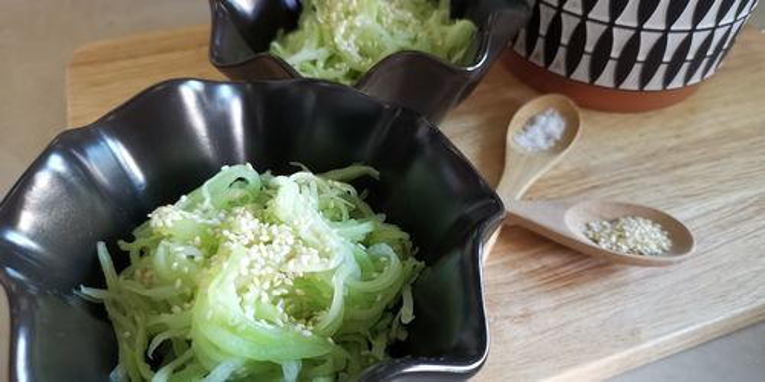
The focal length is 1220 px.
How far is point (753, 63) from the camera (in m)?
0.551
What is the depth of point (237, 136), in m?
0.424
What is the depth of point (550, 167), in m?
0.481
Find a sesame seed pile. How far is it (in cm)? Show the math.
Position in the image: (629, 236)
Endpoints: (585, 229), (670, 242)
Apparent size = sqrt((670 - 585)^2 + (242 - 229)^2) = 86 px
Real size ≈ 3.2 cm
Depth = focal length * real size / apparent size = 1220 * 3.2 / 86 = 45.4 cm
